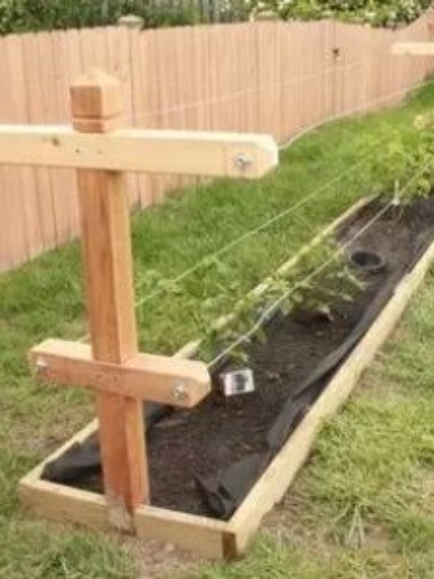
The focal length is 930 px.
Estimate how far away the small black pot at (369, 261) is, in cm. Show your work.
Edges: (349, 257), (385, 265)
Actual size ≈ 21.6 cm
Apparent size = √((385 − 349)² + (265 − 257)²) = 37 px
Distance from the camera = focal length × actual size / apparent size = 930 × 21.6 / 37 = 542.9 cm
